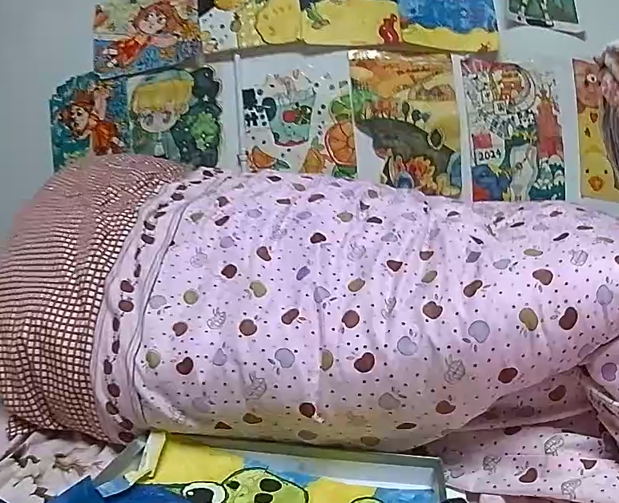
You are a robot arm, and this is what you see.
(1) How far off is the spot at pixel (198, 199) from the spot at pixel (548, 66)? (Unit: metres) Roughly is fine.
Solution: 0.99 m
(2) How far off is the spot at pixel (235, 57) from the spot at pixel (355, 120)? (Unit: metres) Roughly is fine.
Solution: 0.34 m
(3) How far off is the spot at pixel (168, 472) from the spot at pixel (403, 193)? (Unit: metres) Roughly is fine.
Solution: 0.47 m
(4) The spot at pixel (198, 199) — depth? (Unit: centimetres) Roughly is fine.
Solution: 66 cm
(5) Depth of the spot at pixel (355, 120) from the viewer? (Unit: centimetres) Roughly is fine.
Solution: 118 cm
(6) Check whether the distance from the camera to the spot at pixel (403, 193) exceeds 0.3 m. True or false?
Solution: true
